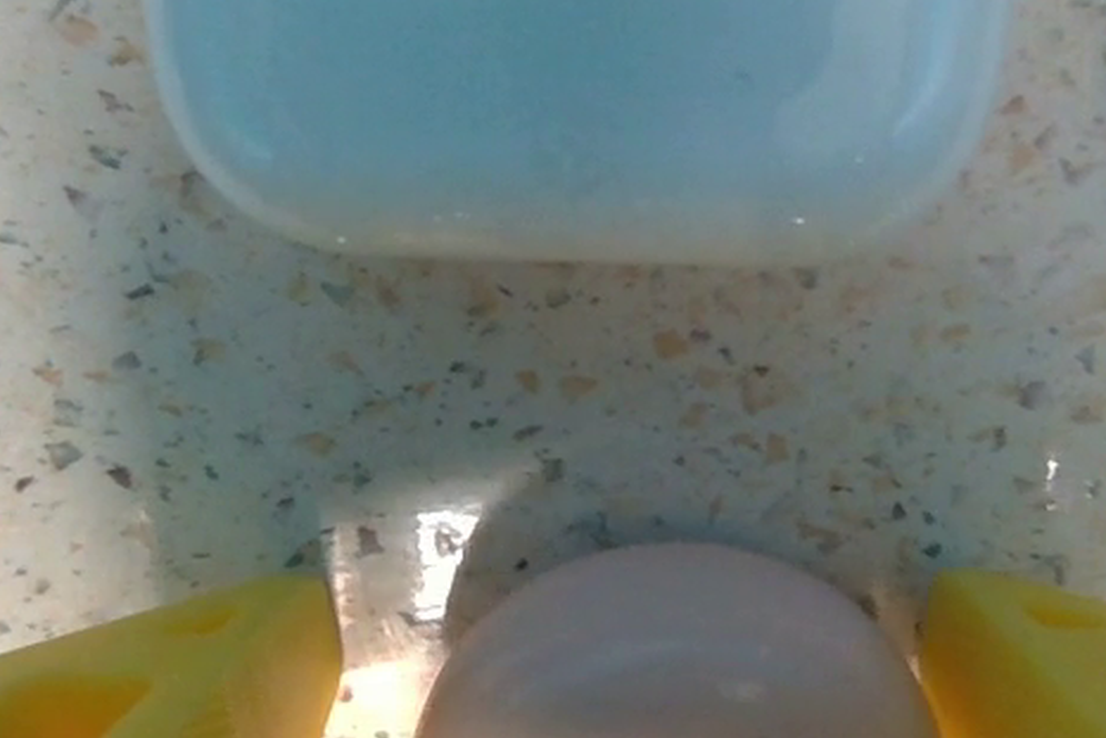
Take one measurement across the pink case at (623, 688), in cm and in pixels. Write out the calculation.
Actual size ≈ 4.4 cm
Edge pixels: (433, 688), (919, 688)
Size in the image = 919 - 433 = 486 px
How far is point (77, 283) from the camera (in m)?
0.083
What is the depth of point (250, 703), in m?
0.075
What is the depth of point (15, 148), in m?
0.079
